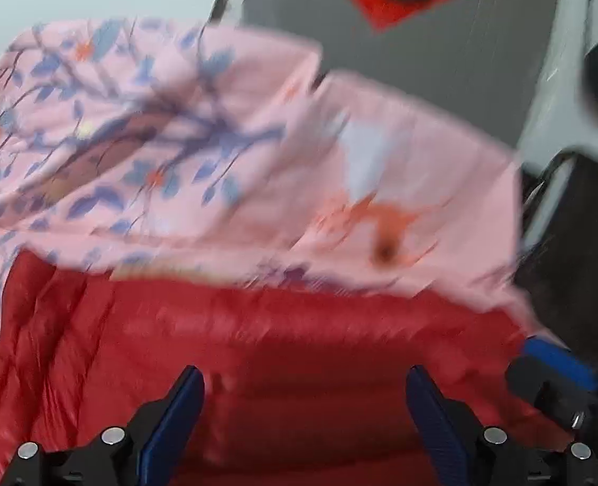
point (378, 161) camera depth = 439 mm
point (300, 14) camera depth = 492 mm
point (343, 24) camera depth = 516 mm
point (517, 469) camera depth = 48 mm
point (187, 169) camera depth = 395 mm
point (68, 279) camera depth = 157 mm
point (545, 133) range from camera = 623 mm
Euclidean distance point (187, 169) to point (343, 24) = 414 mm
